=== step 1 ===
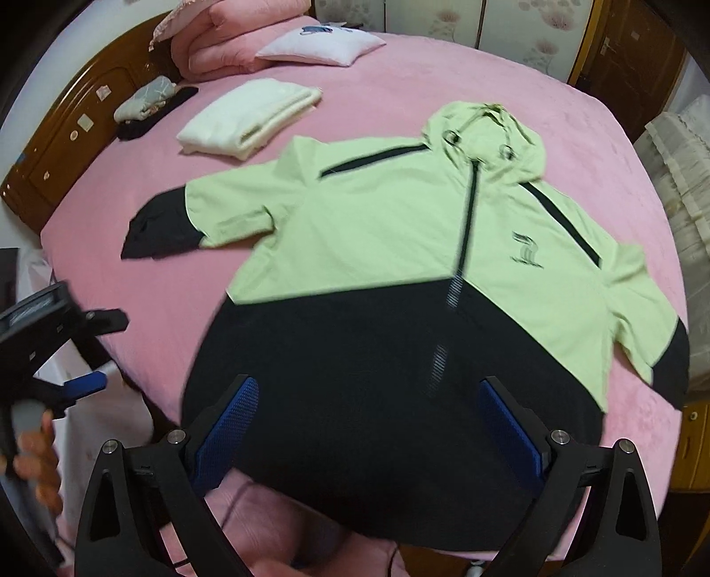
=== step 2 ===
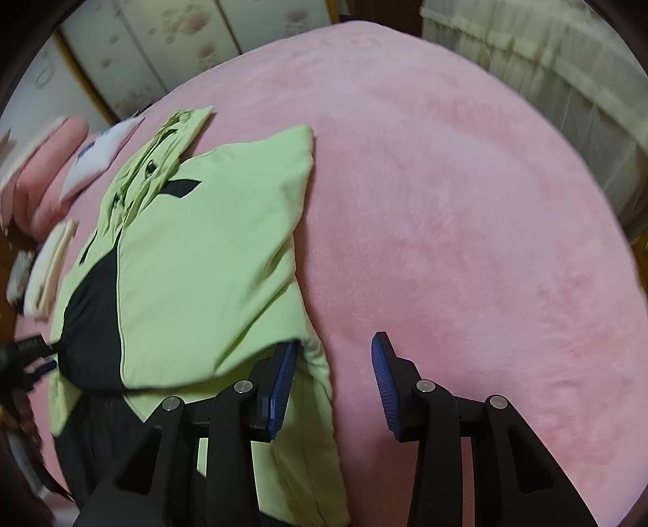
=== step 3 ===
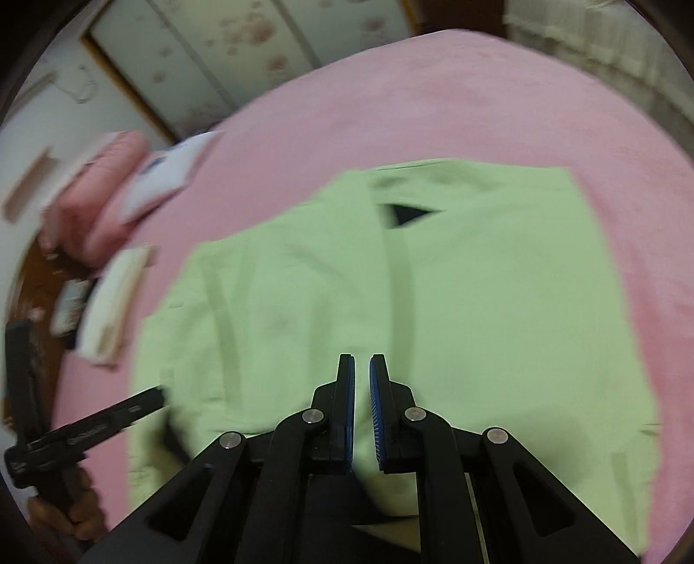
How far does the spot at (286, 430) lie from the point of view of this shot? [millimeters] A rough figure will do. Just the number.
75

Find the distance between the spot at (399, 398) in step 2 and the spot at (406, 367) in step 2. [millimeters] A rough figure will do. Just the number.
21

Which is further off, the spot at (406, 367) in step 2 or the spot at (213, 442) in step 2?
spot at (406, 367) in step 2

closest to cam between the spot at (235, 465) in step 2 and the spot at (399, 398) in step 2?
spot at (235, 465) in step 2

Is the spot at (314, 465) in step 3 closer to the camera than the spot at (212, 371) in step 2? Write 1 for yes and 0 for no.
1

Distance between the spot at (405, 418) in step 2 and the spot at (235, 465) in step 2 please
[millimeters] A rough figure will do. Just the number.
50

